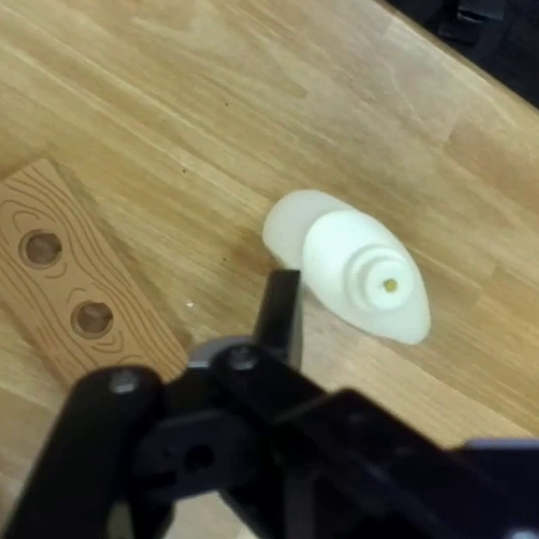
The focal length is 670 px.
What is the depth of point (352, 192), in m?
0.267
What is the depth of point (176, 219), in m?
0.252
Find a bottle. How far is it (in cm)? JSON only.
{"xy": [348, 247], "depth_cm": 18.6}
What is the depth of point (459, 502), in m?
0.075
